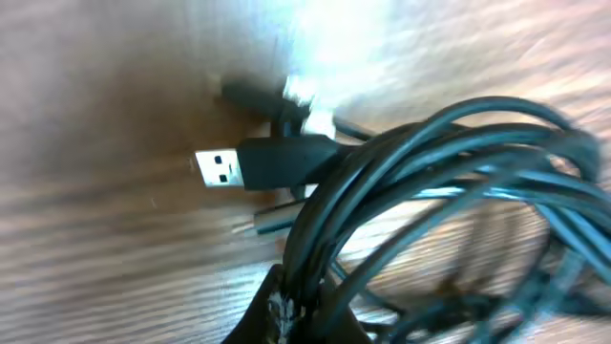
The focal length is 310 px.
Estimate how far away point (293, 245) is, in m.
0.09
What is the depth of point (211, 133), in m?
0.11
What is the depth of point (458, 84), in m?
0.12
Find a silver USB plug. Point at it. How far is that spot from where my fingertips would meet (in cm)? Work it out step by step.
Where the fingertips would meet: pixel (303, 282), depth ≈ 9.5 cm
Silver USB plug: pixel (227, 176), depth ≈ 10.9 cm
Ahead = object depth - fingertip depth = 10.9 - 9.5 = 1.4 cm
Right of the fingertips ≈ -2.7 cm
Down from the fingertips ≈ -3.2 cm
Straight-line distance = sqrt(ahead^2 + right^2 + down^2) = sqrt(1.4^2 + (-2.7)^2 + (-3.2)^2) = 4.4 cm
